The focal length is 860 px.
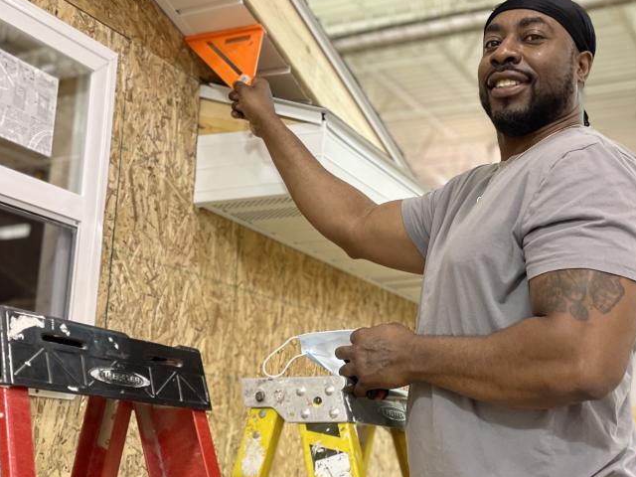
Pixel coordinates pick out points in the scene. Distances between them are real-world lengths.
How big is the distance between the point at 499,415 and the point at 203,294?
182cm

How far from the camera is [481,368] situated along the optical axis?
160 centimetres

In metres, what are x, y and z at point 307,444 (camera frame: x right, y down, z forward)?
(-0.02, 0.45, 1.87)

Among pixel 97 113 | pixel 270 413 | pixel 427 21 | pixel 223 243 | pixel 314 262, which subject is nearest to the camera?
pixel 270 413

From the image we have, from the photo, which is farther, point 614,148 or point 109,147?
point 109,147

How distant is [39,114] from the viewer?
2710 millimetres

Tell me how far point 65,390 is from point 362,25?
6880 mm

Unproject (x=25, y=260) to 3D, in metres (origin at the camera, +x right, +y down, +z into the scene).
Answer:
(-2.13, 0.16, 6.35)

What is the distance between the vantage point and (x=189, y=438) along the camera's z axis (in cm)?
183

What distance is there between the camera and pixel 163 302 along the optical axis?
121 inches

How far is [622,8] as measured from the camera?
24.1 feet

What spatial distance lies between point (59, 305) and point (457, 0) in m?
5.93

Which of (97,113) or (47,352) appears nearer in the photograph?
(47,352)

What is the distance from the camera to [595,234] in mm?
1527

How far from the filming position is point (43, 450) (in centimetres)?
258

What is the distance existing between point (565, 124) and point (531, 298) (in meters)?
0.53

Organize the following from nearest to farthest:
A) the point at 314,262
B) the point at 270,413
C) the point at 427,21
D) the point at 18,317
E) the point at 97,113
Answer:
the point at 18,317 < the point at 270,413 < the point at 97,113 < the point at 314,262 < the point at 427,21

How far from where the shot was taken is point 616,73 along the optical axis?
906 cm

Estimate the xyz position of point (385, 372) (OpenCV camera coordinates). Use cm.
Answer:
(14, 27, 175)

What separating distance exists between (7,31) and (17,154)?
37 centimetres

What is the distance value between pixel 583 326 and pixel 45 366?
3.09 feet

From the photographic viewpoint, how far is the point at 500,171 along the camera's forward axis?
1.87 meters

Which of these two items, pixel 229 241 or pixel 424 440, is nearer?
pixel 424 440
